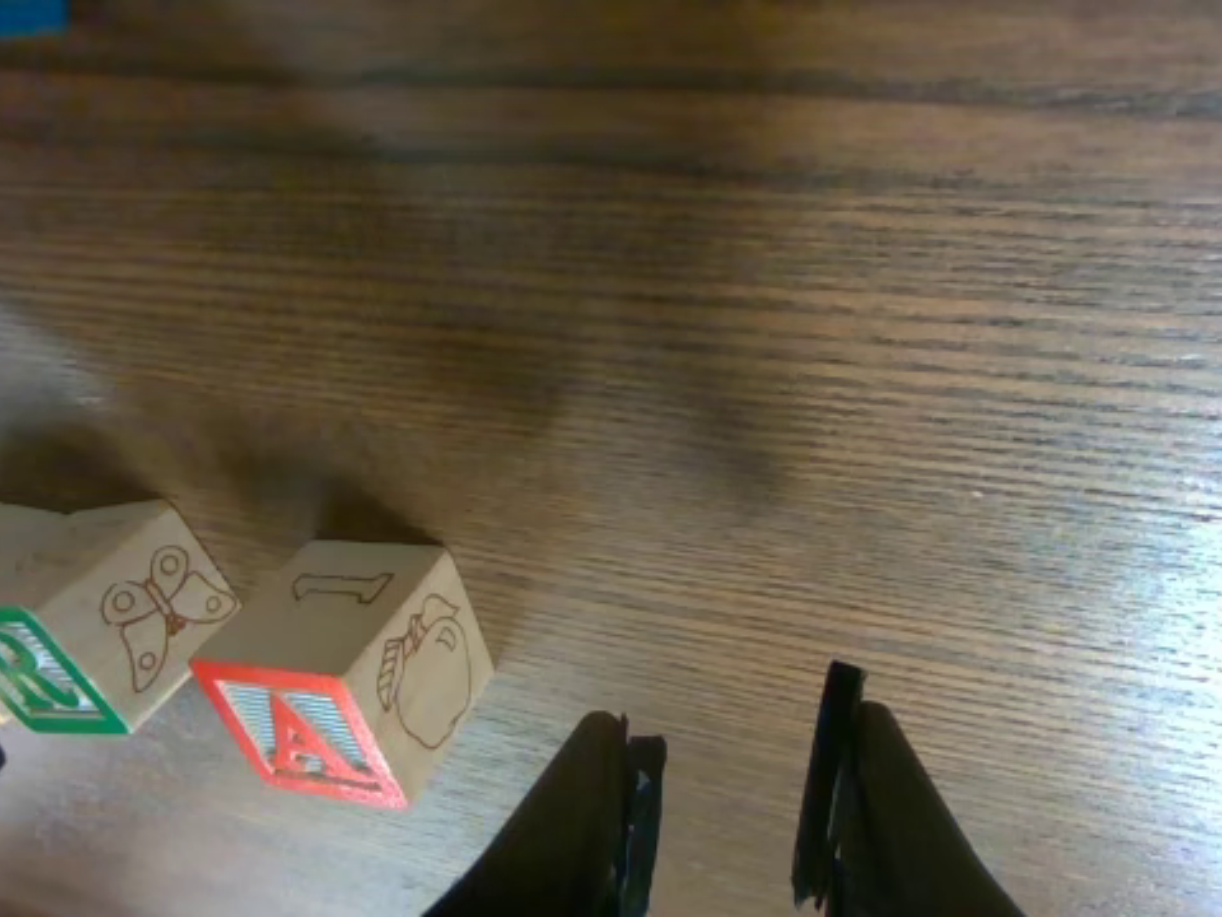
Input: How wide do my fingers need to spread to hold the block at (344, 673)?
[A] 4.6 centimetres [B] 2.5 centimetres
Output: A
